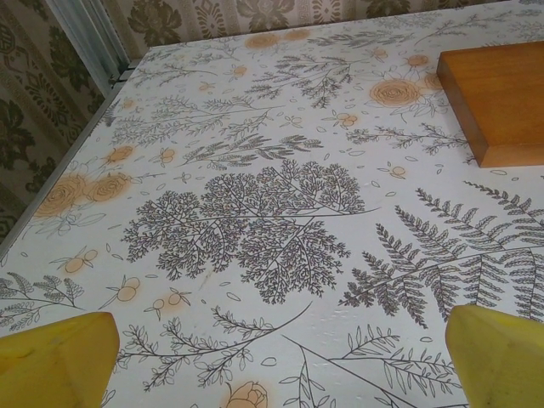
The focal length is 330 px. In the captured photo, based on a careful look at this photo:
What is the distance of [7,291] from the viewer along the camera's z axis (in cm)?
20.3

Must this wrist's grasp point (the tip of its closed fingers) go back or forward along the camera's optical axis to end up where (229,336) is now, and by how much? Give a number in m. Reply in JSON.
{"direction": "forward", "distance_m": 0.070}

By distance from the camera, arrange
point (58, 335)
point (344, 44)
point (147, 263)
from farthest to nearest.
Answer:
point (344, 44)
point (147, 263)
point (58, 335)

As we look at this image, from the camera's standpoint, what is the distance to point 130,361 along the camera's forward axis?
16.3 cm

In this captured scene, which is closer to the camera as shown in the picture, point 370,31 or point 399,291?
point 399,291

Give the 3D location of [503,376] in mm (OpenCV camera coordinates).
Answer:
(50, 37, 71)

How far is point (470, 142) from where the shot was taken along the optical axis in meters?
0.220

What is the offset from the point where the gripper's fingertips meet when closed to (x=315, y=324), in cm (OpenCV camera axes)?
(1.8, 2.4, 6.7)

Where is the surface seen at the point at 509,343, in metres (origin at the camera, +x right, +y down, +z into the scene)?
(0.050, 0.029, 0.069)

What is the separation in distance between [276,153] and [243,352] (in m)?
0.142

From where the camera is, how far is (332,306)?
16.5 centimetres

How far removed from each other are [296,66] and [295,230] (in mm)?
201

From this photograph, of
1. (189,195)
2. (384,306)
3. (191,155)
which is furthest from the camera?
(191,155)

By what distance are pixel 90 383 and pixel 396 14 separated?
0.446 metres

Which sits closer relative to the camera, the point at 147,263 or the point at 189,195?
the point at 147,263

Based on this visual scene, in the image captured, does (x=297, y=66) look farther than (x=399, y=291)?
Yes

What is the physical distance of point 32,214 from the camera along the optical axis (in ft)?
0.806

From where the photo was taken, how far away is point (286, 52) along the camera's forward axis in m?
0.353

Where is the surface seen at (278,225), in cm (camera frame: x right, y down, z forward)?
(0.2, 1.3, 20.3)

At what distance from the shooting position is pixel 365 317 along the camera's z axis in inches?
6.26

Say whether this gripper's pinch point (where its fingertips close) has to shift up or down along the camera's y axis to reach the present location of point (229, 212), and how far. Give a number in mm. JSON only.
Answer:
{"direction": "up", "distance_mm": 29}

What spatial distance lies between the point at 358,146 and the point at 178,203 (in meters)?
0.133

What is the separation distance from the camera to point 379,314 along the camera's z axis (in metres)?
0.159

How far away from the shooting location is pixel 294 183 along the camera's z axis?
0.225 meters

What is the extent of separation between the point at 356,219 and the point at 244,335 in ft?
0.299

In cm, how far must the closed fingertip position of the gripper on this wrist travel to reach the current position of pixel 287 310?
7.6

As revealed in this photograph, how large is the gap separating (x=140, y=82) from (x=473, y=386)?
0.387 m
